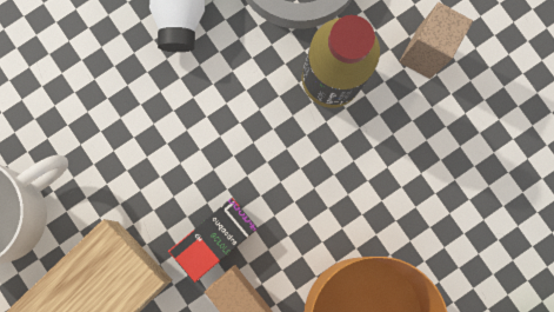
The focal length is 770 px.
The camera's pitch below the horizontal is 83 deg.
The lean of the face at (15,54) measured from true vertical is 90 deg.
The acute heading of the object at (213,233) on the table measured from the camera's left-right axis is 41 deg.
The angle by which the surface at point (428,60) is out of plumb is 0 deg.
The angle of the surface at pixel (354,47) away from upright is 90 deg.
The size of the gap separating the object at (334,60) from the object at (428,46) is 32 millimeters.
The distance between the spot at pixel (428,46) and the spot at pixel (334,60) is 86 millimeters.
